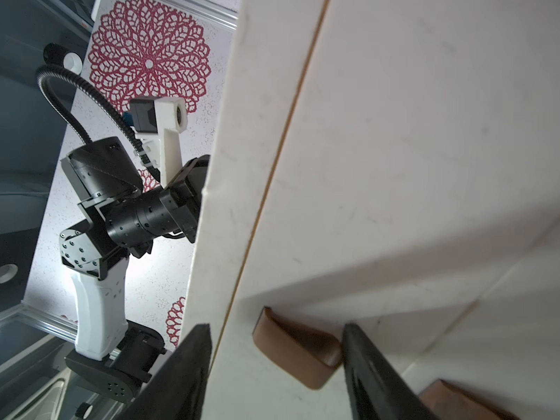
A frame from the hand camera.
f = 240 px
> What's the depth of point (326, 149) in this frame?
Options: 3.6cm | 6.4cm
6.4cm
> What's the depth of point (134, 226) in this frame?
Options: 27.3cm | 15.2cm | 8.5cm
27.3cm
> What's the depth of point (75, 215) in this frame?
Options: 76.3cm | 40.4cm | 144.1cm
76.3cm
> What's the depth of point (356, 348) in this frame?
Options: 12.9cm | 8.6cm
8.6cm
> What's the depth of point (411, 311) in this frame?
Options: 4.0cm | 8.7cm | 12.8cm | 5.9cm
8.7cm
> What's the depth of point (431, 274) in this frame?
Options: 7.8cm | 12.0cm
7.8cm
